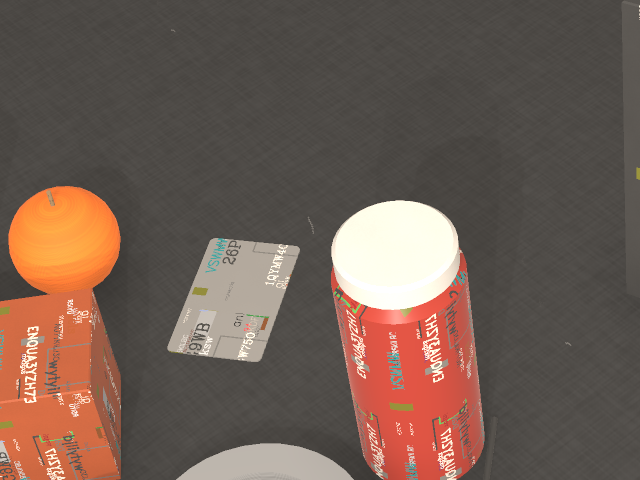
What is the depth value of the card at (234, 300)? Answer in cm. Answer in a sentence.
From the look of it, the card at (234, 300) is 102.5 centimetres from the camera.
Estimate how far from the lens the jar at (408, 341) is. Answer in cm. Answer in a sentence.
From where the picture was taken, the jar at (408, 341) is about 83.3 centimetres away.
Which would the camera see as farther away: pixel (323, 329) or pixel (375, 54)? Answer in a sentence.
As for pixel (323, 329) and pixel (375, 54), the farther away is pixel (375, 54).
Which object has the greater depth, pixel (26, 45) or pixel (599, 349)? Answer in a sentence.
Seen from the camera, of pixel (26, 45) and pixel (599, 349) the further one is pixel (26, 45).
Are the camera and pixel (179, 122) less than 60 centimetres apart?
No
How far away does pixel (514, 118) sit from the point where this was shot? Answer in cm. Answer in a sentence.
From where the picture was taken, pixel (514, 118) is about 109.9 centimetres away.
